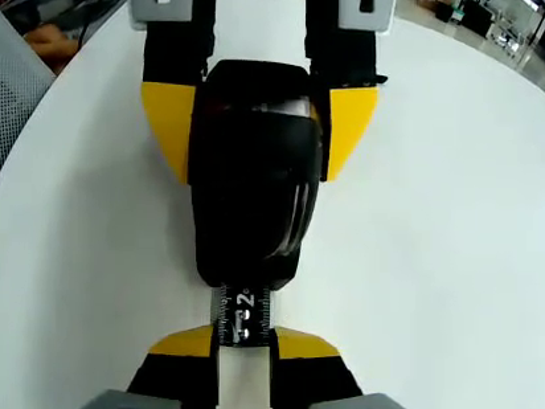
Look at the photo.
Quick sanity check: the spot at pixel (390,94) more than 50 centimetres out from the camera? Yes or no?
No
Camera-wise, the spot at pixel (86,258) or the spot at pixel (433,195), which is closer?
The spot at pixel (86,258)
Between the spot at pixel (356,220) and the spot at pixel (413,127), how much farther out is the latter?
5.4 centimetres
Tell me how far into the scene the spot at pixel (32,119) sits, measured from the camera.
17.3 centimetres
